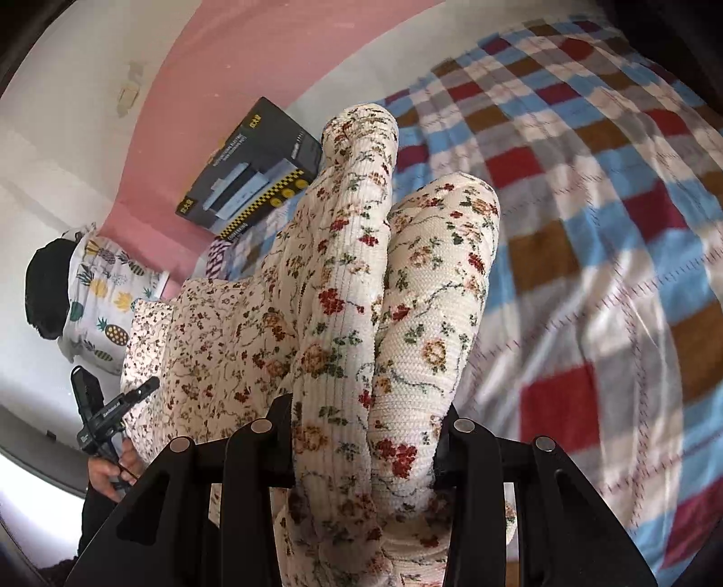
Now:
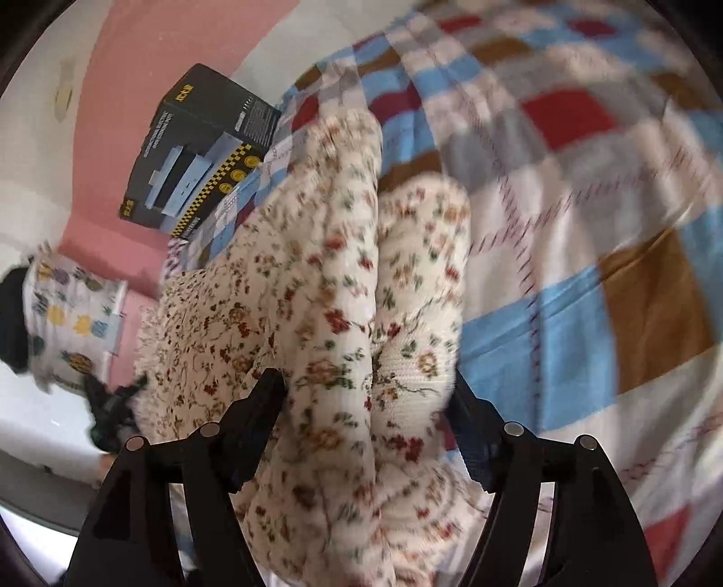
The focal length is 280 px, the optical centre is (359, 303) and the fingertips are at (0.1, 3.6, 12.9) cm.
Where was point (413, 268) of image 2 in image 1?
[432, 251]
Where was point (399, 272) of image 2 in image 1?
[416, 254]
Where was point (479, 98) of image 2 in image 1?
[464, 157]
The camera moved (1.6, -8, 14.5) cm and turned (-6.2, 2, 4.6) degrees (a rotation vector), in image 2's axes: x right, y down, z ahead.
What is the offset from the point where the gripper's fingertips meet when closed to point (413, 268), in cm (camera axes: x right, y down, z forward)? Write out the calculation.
Same point in image 1: (432, 251)
Lens distortion: too large to triangulate
Depth by eye ≈ 11.5 cm
Right of the camera = (x − centre x) × depth ÷ focal length = (413 − 359) × 11.5 ÷ 280 = 2.2 cm
Down from the camera = (y − centre y) × depth ÷ focal length = (268 − 303) × 11.5 ÷ 280 = -1.4 cm
From the fingertips = (right, down, depth) − fingertips = (2.2, -1.4, 11.5) − (0.1, 3.6, 12.9) = (2.1, -5.0, -1.4) cm
Between the fingers? no
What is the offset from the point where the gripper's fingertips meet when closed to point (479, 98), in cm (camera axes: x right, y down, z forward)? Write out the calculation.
Same point in image 1: (464, 157)
Lens distortion: too large to triangulate
Depth by eye ≈ 18.2 cm
Right of the camera ≈ 10.7 cm
Down from the camera ≈ -18.3 cm
From the fingertips = (right, down, depth) − fingertips = (10.7, -18.3, 18.2) − (0.1, 3.6, 12.9) = (10.6, -21.9, 5.3) cm
Between the fingers? no
